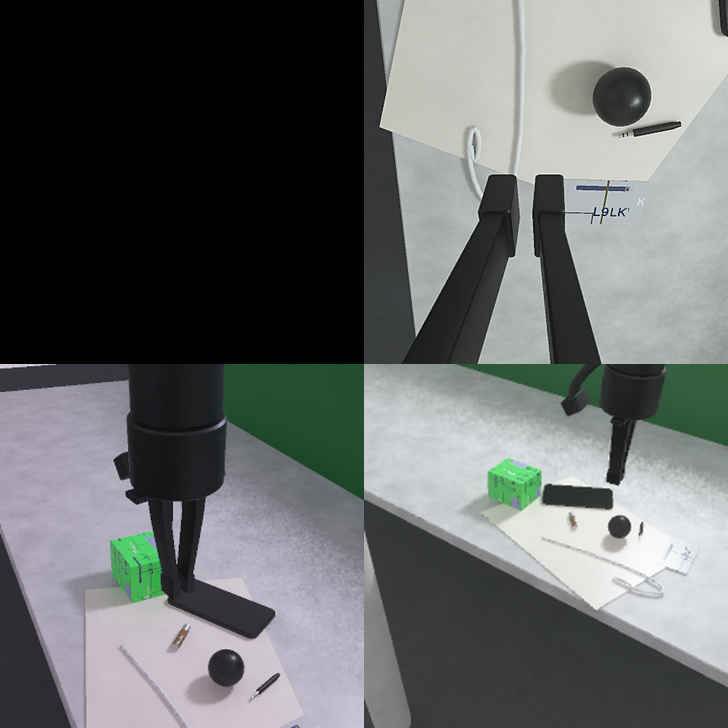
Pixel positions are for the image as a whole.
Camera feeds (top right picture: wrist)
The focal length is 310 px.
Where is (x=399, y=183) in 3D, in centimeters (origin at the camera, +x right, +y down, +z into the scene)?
(-13.7, 0.1, 29.7)

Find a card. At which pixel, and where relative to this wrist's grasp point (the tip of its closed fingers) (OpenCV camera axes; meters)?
(604,201), offset (0.064, 0.013, 0.193)

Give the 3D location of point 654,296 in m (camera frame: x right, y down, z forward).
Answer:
(0.139, 0.146, 0.399)

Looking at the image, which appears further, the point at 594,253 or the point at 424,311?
the point at 424,311

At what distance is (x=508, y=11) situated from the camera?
8.65 inches

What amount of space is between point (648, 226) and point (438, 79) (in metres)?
0.25

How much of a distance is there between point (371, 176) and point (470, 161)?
0.85 meters

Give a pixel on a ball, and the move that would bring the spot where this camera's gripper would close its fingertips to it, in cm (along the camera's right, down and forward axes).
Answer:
(622, 96), offset (5.9, -6.4, 9.5)

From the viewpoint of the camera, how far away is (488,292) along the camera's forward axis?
0.08 metres

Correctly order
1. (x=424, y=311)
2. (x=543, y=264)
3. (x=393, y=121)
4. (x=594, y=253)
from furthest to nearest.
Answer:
(x=424, y=311)
(x=594, y=253)
(x=393, y=121)
(x=543, y=264)

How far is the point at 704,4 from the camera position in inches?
8.65

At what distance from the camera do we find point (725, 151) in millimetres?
287

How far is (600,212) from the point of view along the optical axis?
12.50 inches

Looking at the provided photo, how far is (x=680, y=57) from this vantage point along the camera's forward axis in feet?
0.78

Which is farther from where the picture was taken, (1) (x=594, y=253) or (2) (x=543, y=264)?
(1) (x=594, y=253)

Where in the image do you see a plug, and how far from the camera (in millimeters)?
(651, 129), 264 millimeters

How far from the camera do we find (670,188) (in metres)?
0.31

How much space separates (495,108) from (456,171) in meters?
0.07

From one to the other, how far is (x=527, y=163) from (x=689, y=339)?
0.38m

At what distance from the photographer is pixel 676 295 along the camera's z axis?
15.72 inches
